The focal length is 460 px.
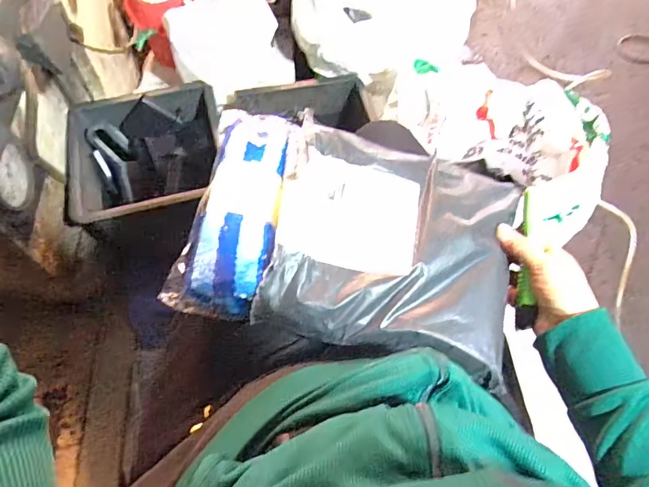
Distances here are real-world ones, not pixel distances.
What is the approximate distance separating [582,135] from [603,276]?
23.37 inches

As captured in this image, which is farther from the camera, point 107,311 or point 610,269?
point 610,269

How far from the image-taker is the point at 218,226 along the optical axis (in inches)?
16.18

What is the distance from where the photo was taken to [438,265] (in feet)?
1.369

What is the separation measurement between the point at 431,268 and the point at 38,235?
607 mm

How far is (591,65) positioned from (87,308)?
161.4cm

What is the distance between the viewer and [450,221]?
1.427 feet

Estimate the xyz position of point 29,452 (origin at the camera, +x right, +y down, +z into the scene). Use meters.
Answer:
(-0.121, 0.086, 0.190)

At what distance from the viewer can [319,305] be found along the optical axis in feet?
1.324

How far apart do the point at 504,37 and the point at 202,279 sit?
5.535 feet

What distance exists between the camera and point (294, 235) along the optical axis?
0.425m

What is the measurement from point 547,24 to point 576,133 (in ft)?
3.391

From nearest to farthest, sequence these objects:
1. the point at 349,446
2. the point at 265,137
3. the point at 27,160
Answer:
the point at 349,446
the point at 265,137
the point at 27,160

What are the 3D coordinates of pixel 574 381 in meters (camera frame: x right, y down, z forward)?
(0.212, 0.117, 0.392)

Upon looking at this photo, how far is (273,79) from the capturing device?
93.2cm

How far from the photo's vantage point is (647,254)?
1284mm

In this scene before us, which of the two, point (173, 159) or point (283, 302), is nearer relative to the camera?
point (283, 302)

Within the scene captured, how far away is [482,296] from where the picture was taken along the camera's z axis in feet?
1.374

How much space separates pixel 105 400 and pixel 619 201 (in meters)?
1.470

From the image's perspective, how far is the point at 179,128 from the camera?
87.0 centimetres

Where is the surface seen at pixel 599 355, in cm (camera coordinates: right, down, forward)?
(22.8, 9.2, 38.3)

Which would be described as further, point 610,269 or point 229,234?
point 610,269

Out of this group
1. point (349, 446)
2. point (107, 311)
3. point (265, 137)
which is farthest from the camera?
point (107, 311)
